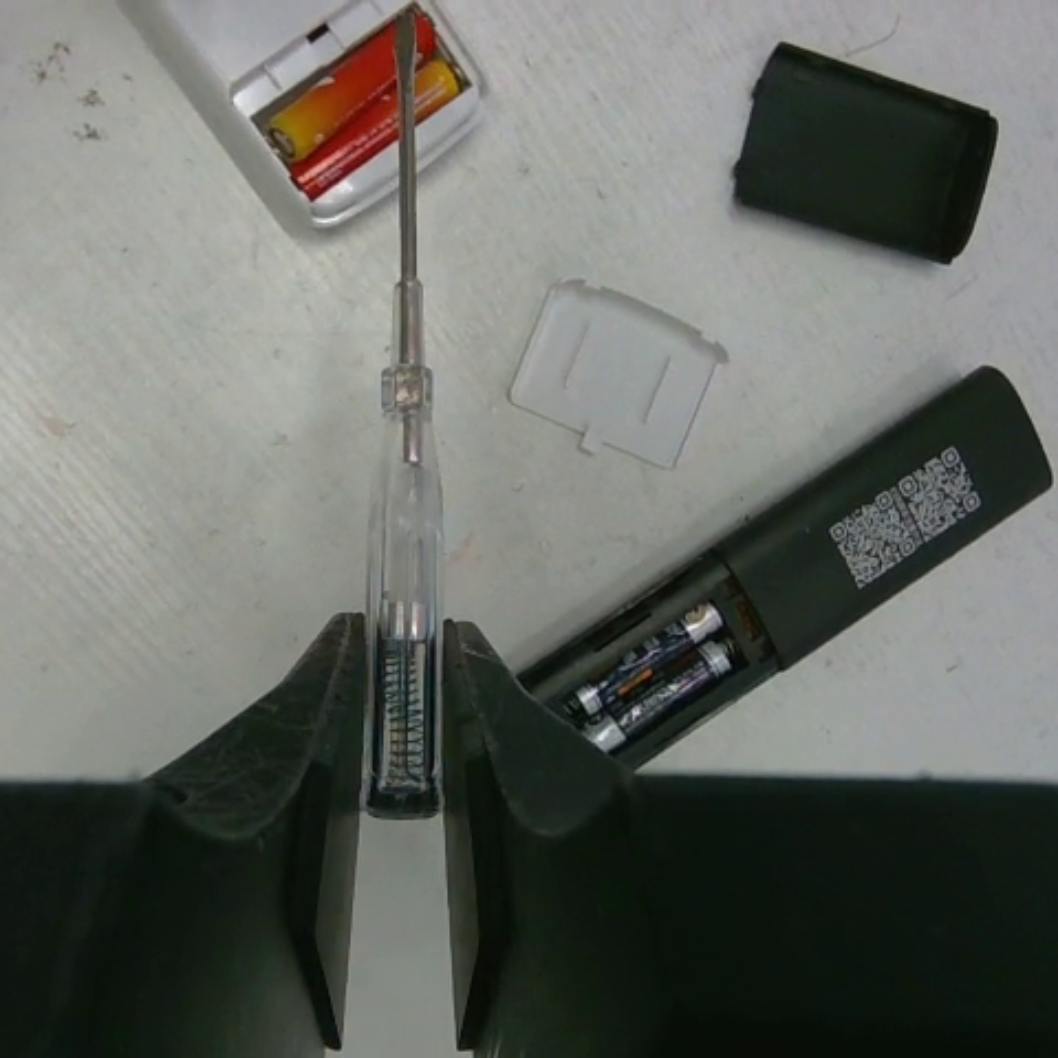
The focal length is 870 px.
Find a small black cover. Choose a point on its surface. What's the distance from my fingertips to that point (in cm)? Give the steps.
Where the fingertips would meet: at (401, 635), depth ≈ 14.9 cm
Small black cover: at (867, 155), depth ≈ 21.9 cm
Ahead = object depth - fingertip depth = 21.9 - 14.9 = 7.0 cm
Right of the fingertips ≈ 11.7 cm
Down from the fingertips ≈ -11.3 cm
Distance = √(ahead² + right² + down²) = √(7.0² + 11.7² + (-11.3)²) = 17.7 cm
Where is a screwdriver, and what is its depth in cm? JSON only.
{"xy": [406, 512], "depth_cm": 14.0}
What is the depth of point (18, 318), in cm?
19.8
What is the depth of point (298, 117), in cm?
18.7
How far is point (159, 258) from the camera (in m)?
0.201
